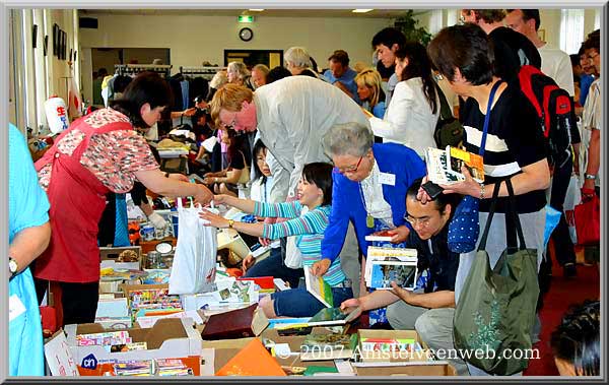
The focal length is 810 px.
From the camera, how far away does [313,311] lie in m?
3.44

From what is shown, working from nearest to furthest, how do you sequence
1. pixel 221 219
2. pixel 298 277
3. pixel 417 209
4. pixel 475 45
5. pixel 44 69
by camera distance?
1. pixel 475 45
2. pixel 417 209
3. pixel 221 219
4. pixel 298 277
5. pixel 44 69

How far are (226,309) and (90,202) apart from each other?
818mm

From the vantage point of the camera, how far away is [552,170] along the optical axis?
2.96 m

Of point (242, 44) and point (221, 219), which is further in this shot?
point (242, 44)

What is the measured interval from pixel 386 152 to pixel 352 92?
11.9 ft

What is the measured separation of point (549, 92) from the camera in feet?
9.12

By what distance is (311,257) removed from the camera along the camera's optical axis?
3645 mm

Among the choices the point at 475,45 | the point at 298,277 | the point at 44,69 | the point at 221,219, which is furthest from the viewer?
the point at 44,69

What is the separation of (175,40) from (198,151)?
26.7ft

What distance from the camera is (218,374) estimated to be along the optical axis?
246cm

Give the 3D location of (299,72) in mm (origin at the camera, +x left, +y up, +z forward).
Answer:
(33, 863, 5875)

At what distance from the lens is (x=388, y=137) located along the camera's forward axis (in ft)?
14.2

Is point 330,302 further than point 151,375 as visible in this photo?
Yes

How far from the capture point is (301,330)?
9.77ft

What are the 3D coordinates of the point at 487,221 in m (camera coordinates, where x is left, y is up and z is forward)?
(-0.55, -0.09, 2.46)

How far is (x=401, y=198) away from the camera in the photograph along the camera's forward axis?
11.1ft

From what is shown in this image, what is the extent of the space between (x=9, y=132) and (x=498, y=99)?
4.88 feet

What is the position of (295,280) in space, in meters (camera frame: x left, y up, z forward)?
(0.04, -0.45, 4.18)

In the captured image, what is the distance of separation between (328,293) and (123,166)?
40.9 inches

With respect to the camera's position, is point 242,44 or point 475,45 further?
point 242,44

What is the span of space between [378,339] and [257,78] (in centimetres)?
418

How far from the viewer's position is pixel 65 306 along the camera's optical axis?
303 centimetres
